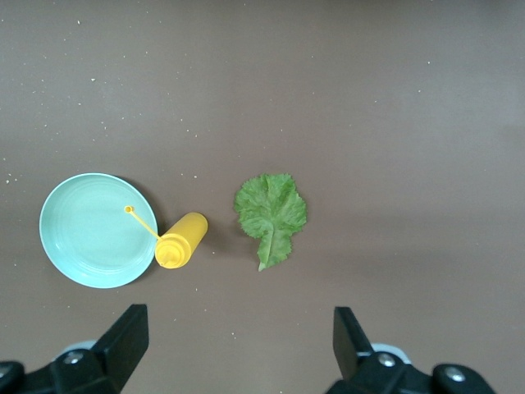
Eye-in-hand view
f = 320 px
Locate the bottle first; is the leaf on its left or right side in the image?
right

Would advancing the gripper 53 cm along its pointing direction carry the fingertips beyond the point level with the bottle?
Yes

